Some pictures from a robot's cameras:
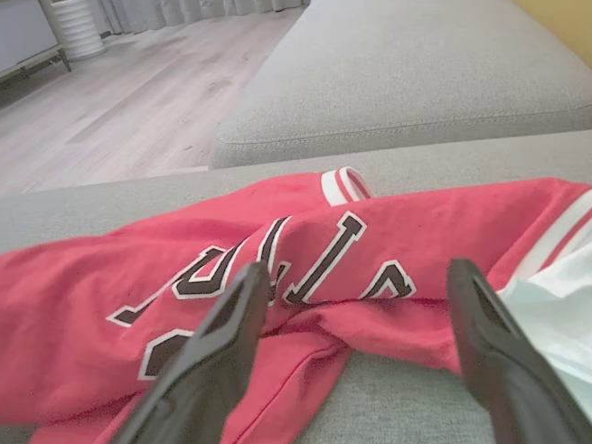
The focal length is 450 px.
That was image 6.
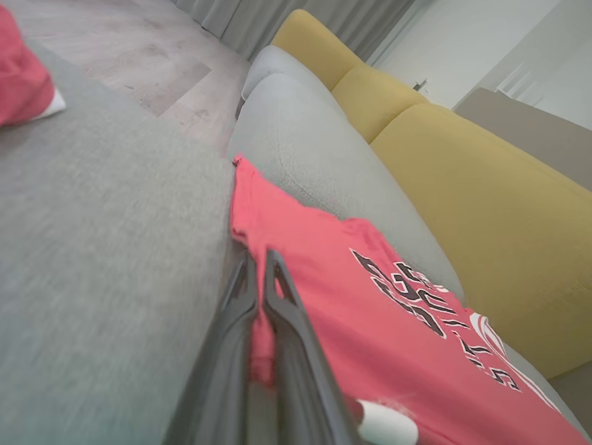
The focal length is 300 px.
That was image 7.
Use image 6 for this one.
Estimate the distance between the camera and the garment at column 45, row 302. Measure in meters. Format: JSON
{"answer_m": 0.213}
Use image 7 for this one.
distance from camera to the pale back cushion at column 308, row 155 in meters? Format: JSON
{"answer_m": 0.591}
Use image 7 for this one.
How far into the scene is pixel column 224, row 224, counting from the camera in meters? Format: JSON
{"answer_m": 0.193}
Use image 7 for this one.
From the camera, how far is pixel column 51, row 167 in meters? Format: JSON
{"answer_m": 0.132}
